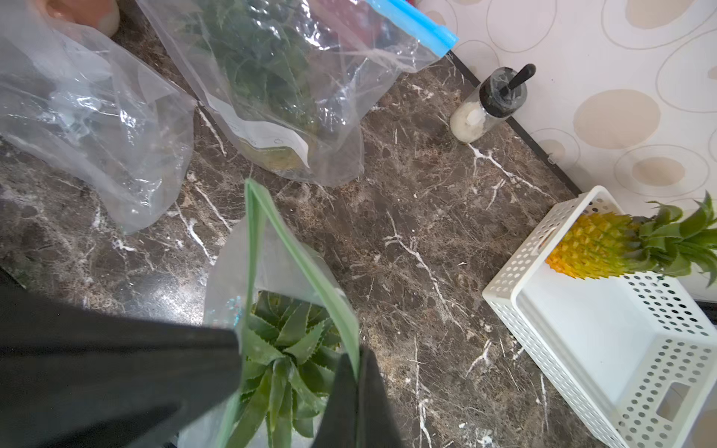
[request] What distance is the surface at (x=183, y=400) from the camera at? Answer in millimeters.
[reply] Close to 68 millimeters.
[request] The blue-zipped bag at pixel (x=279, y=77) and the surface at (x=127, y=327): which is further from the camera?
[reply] It's the blue-zipped bag at pixel (x=279, y=77).
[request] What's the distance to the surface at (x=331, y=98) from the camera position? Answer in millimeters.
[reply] It's about 176 millimeters away.
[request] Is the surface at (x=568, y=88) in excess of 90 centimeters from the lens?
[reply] no
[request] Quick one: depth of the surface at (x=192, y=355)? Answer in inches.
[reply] I'd say 2.7 inches.
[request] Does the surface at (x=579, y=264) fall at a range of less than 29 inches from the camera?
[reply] yes
